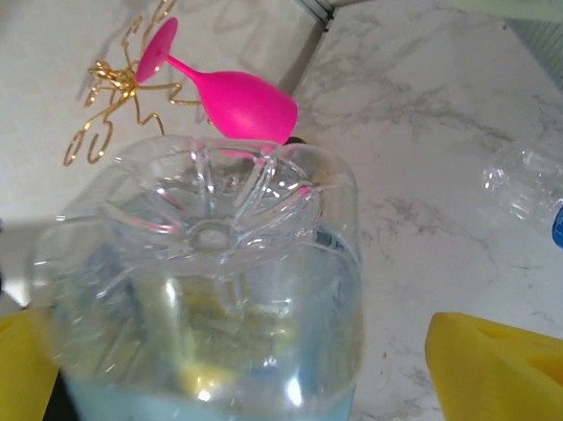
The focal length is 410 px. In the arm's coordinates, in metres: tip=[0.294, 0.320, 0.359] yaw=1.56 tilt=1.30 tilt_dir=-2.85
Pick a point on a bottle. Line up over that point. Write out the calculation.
Bottle: pixel (528, 178)
Spot straight below the gripper: below the picture
Offset right in the picture ≈ 0.041 m
Offset up in the picture ≈ 0.224 m
Picture right, in the arm's axes = (cos(yaw), sin(yaw)) = (cos(1.56), sin(1.56)) = (0.011, 1.000)
Picture up, in the arm's axes = (-sin(yaw), cos(yaw)) = (-1.000, 0.011)
Move = offset right · picture right + offset up · picture up = 0.041 · (0.011, 1.000) + 0.224 · (-1.000, 0.011) = (-0.224, 0.043) m
New position = tip + move = (0.294, 0.320) + (-0.224, 0.043) = (0.070, 0.363) m
Distance to move = √((-0.224)² + 0.043²) = 0.228 m
Lined up before the move (within 0.02 m)? 0.228 ≥ 0.02, so no
